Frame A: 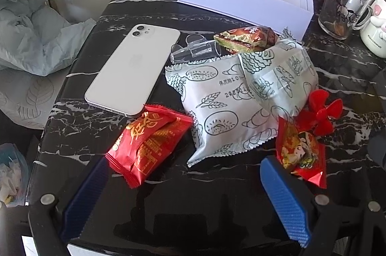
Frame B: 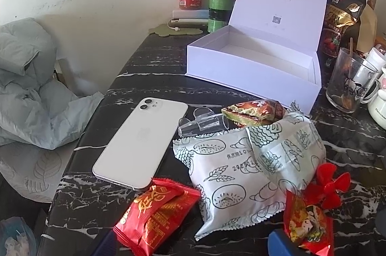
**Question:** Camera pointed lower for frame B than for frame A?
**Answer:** no

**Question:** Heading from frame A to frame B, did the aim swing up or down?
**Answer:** up

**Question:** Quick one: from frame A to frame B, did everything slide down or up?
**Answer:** down

